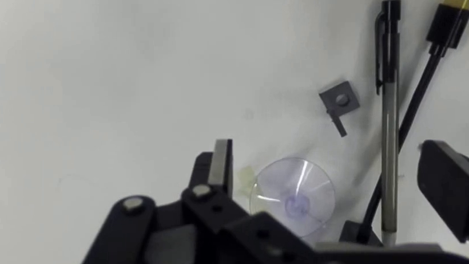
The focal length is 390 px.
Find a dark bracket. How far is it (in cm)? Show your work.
Pixel: (339, 98)
Opposite edges: (330, 116), (358, 101)
Apparent size = sqrt((358 - 330)^2 + (116 - 101)^2) = 32 px
Real size ≈ 1.6 cm
Distance = focal length * real size / apparent size = 390 * 1.6 / 32 = 19.5 cm
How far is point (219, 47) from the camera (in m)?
0.196
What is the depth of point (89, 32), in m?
0.193
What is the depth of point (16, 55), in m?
0.196
